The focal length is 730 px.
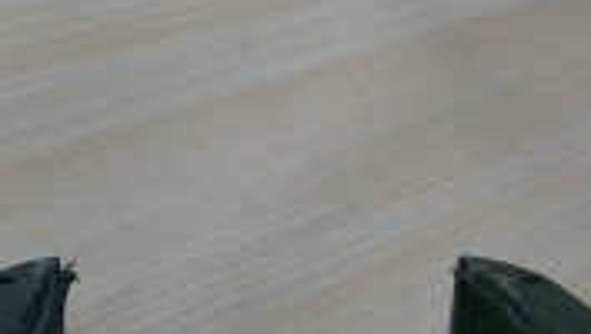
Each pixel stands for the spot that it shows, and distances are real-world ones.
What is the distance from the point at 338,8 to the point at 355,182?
0.059m

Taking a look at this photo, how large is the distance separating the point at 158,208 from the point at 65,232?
2.2 cm

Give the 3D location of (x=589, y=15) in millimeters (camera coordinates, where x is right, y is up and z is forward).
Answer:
(96, 49, 262)

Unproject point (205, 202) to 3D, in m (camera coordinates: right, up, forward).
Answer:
(-0.022, -0.008, 0.169)

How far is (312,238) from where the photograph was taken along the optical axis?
17.5cm

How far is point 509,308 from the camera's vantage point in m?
0.081

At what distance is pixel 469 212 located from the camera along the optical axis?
19.7 centimetres

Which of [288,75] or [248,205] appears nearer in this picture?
[248,205]

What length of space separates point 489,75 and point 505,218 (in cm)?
4.9

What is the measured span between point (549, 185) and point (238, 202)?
0.092 m

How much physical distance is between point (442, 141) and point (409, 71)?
24mm

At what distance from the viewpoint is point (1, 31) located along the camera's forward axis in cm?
17.4

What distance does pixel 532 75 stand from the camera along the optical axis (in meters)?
0.236

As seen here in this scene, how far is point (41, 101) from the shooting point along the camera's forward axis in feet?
0.550

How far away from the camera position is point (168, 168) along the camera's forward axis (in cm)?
17.1

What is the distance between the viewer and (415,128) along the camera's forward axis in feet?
0.676

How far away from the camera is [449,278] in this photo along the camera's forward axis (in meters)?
0.183

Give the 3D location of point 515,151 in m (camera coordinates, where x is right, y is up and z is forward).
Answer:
(0.061, 0.003, 0.215)

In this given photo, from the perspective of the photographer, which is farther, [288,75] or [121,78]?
[288,75]
